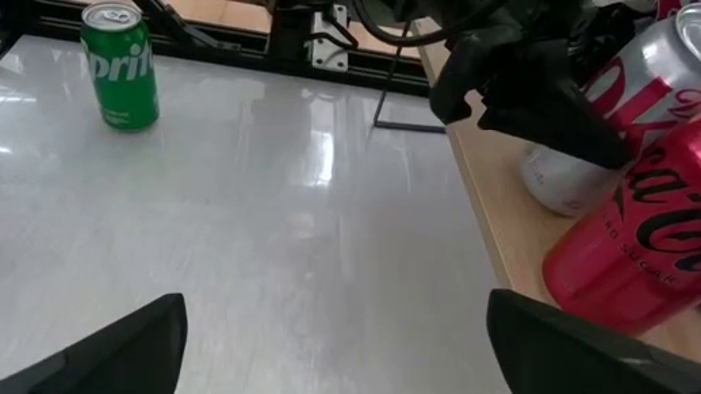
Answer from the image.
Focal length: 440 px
**Question:** Which side should I shove the red can near (638, 263) from, right or left, so it slides out of the frame across the more distant side edge?
(a) left (b) right
**Answer:** b

**Question:** If a scanner read this picture from top to bottom, which of the silver Diet Coke can near (665, 80) or the red can near (638, 263) would get scanned last?
(a) the red can (b) the silver Diet Coke can
**Answer:** a

**Question:** Is the red can near (638, 263) closer to the image's left edge than to its right edge?
(a) yes (b) no
**Answer:** b

**Question:** If the gripper moved left, as seen from its wrist camera, would that carry it toward the silver Diet Coke can near (665, 80)?
(a) no (b) yes
**Answer:** a

